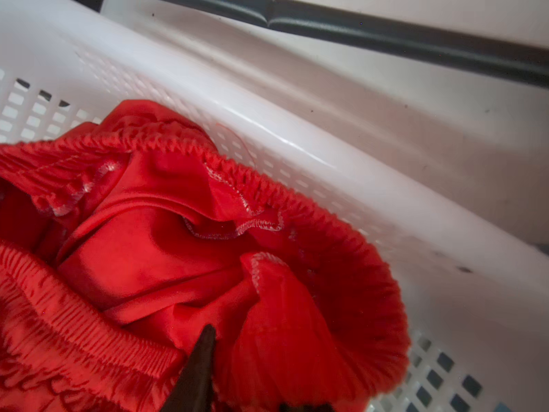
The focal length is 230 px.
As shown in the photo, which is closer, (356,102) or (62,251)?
(62,251)

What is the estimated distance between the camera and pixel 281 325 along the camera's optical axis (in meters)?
0.073

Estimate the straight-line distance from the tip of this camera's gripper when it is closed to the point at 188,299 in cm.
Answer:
4.6

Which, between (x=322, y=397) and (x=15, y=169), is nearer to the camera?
(x=322, y=397)

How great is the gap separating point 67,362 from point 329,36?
26.7cm

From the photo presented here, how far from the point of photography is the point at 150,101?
13.2 centimetres

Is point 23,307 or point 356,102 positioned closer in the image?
point 23,307

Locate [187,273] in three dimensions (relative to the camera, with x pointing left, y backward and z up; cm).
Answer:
(5.0, -12.5, -3.6)

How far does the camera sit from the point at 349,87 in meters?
0.204

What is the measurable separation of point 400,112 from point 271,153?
0.138 meters

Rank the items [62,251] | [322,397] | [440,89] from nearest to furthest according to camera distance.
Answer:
[322,397] → [62,251] → [440,89]

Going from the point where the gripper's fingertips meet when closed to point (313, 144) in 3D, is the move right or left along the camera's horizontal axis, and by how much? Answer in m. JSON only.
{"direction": "right", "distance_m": 0.029}

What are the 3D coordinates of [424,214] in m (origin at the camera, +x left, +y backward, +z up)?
(-0.060, -0.104, -0.003)

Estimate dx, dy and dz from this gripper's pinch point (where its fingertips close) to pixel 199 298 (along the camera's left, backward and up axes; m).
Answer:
(0.030, -0.030, 0.003)

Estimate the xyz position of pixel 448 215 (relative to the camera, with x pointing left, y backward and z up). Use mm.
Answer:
(-68, -102, -3)

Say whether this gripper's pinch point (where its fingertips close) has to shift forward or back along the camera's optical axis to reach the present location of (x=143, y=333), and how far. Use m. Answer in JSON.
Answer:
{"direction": "forward", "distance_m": 0.024}

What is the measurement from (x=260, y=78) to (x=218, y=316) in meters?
0.187

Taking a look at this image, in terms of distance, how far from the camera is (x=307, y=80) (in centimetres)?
20.6

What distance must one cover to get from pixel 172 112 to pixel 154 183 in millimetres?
41

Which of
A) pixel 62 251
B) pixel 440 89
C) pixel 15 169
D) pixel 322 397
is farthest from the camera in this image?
pixel 440 89

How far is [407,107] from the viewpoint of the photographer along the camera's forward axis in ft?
0.660

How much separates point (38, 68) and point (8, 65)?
1.7cm

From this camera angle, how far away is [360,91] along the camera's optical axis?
0.667 feet

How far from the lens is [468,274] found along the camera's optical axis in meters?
0.113

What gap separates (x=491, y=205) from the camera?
0.645 feet

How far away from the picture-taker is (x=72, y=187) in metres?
0.113
